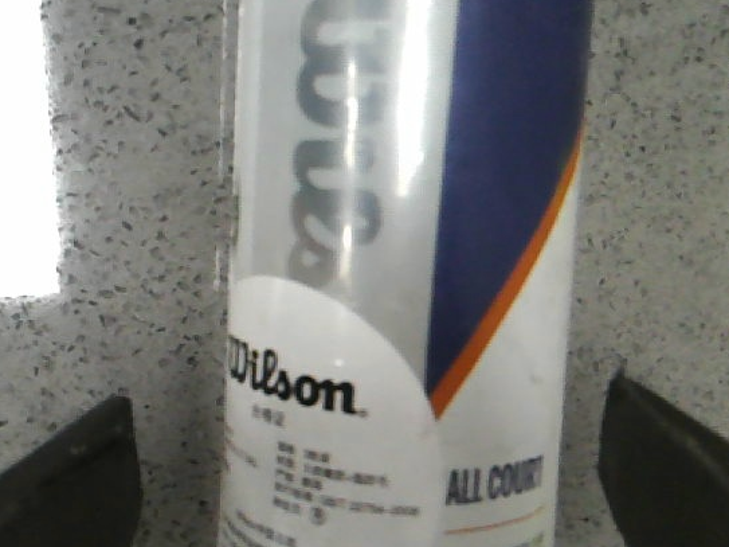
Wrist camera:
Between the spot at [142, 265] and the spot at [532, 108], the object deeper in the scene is the spot at [142, 265].
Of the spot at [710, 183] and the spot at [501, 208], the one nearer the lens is the spot at [501, 208].
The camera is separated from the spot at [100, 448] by 95 mm.
